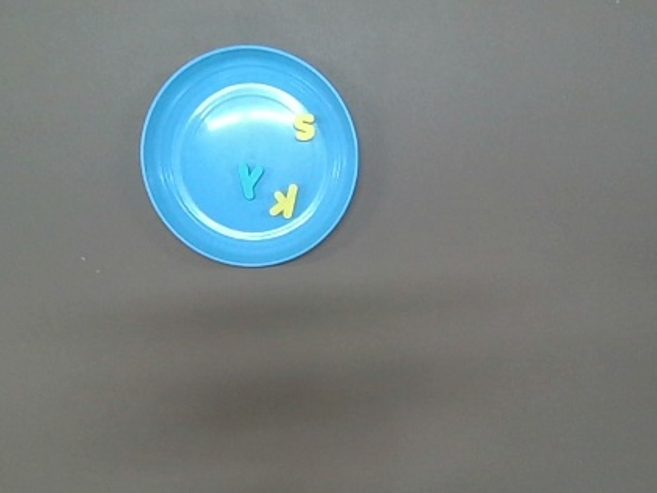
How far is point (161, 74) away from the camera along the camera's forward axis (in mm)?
568

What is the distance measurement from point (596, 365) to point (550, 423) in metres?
0.078

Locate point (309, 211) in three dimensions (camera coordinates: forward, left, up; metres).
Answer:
(0.581, 0.018, 0.033)

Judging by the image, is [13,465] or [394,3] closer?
[394,3]

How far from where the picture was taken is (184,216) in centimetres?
57.3

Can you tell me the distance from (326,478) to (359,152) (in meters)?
0.342

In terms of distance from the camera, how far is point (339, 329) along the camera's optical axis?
0.609 metres

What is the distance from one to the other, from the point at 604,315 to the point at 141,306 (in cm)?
47.2

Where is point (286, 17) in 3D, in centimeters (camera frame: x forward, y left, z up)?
(56.6, 3.9, 20.7)

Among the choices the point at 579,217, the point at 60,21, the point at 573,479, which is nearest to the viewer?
the point at 60,21

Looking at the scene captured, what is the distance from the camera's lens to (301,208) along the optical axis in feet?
1.910

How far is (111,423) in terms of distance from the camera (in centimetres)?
61.3

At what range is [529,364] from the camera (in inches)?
24.53

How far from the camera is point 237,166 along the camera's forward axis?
57.5 cm

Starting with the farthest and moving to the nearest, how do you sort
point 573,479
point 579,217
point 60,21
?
point 573,479 → point 579,217 → point 60,21

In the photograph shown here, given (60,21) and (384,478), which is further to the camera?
(384,478)

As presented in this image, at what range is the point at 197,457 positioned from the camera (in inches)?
24.50

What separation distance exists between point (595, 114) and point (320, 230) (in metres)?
0.286

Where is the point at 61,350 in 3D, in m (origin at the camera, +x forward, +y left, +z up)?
(0.600, 0.269, -0.105)

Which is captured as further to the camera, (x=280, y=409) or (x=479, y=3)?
(x=280, y=409)

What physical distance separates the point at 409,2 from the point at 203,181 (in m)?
0.251

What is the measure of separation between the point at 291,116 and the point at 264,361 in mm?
242

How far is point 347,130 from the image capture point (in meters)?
0.563
